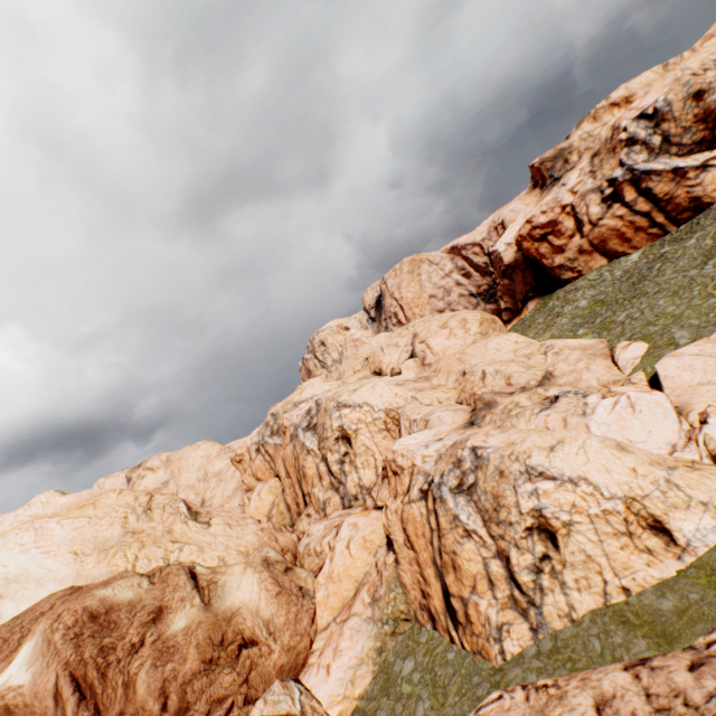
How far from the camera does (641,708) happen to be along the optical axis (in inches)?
145

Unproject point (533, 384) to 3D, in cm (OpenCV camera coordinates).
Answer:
(1520, 228, 3108)

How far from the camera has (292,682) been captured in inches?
810

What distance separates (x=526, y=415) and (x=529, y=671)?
13288 millimetres

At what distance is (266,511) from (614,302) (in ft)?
170

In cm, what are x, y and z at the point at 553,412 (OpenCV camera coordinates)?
(1214, 337, 2227)

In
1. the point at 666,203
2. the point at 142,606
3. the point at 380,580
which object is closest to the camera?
the point at 142,606

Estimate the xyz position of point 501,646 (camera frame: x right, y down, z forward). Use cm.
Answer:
(651, 1305, 1622)

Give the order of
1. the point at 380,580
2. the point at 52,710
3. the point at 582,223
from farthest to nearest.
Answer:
the point at 582,223
the point at 380,580
the point at 52,710

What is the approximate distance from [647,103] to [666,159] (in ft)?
24.3

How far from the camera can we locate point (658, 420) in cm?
1934

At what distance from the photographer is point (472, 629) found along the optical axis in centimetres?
1741

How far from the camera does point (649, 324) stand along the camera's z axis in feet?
96.0

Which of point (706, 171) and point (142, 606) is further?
point (706, 171)

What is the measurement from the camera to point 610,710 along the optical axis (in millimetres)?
3871

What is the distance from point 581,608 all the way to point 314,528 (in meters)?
22.5

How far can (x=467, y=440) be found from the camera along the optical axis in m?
21.7

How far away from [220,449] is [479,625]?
65230mm

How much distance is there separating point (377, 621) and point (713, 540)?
17.5 meters

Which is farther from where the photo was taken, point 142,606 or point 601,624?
point 142,606

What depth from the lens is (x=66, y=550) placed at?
2494 centimetres

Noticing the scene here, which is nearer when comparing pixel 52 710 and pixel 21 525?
pixel 52 710

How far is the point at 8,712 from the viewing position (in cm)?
1364
